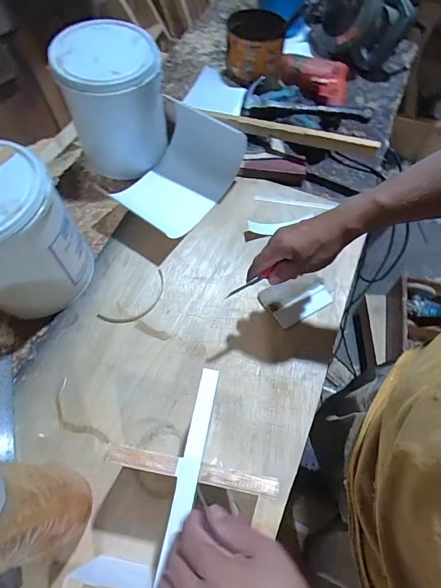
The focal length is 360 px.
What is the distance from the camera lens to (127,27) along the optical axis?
662 mm

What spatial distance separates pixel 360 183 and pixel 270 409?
490 mm

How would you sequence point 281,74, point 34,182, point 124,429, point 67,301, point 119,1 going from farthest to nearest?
point 119,1
point 281,74
point 67,301
point 124,429
point 34,182

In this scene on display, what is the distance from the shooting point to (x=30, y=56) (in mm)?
1058

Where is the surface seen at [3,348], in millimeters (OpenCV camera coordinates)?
(-340, 85, 565)

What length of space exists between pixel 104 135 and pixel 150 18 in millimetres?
1145

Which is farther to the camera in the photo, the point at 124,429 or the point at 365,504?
the point at 124,429

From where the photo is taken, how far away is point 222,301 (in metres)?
0.594

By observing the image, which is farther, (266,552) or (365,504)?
(365,504)

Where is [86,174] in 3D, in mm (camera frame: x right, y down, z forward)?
(-284, -254, 764)

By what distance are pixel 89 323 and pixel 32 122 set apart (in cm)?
90.7

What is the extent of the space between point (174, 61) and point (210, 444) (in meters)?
1.042

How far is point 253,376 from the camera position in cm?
54.4

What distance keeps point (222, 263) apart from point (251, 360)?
0.182 metres

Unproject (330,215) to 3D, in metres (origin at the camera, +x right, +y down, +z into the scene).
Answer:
(0.132, -0.095, 0.434)

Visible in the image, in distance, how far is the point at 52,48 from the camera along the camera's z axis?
24.47 inches

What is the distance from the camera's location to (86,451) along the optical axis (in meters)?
0.489

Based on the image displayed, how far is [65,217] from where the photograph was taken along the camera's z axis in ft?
1.741

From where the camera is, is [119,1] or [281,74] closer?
[281,74]

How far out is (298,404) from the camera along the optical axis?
0.528 meters

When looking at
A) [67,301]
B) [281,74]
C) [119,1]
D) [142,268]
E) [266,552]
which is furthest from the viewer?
[119,1]

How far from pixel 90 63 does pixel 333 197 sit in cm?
49.8

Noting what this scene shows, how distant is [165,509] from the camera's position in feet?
1.560
